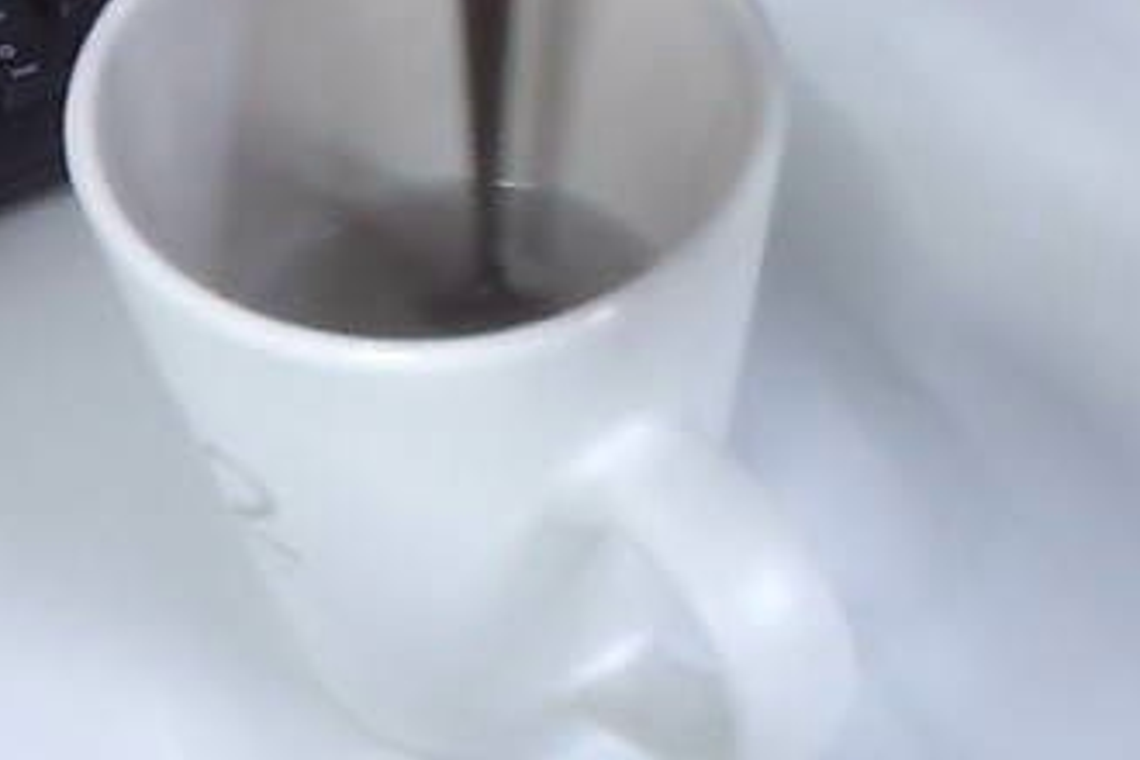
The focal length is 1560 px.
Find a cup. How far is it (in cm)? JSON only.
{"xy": [509, 537], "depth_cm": 19.5}
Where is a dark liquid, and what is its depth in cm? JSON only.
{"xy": [381, 267], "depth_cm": 23.3}
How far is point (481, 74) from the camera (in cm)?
19.8
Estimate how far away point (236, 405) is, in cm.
17.8
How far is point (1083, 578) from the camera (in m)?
0.285
